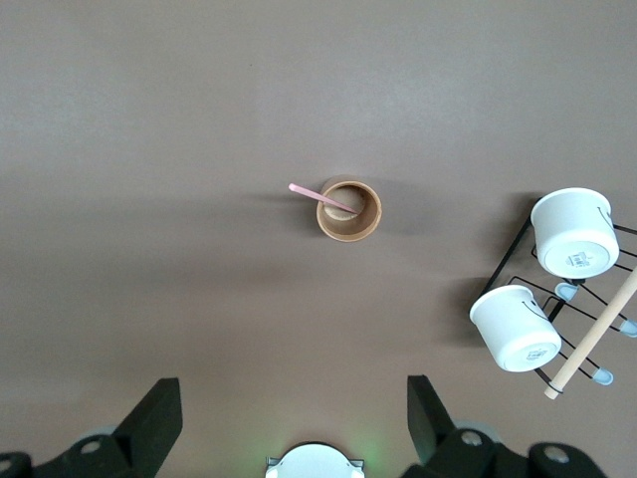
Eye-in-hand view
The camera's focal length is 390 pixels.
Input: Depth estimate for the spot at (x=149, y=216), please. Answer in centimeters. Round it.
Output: Approximately 63 centimeters.
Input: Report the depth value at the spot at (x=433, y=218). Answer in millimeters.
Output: I'd say 616 millimeters.
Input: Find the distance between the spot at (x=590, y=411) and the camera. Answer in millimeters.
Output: 700 millimeters or so.
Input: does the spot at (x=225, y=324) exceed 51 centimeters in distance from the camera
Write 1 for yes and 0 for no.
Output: 1
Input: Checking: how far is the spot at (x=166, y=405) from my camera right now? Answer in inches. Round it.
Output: Close to 5 inches.
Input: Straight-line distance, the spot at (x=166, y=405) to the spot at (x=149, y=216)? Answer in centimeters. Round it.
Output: 55 centimeters
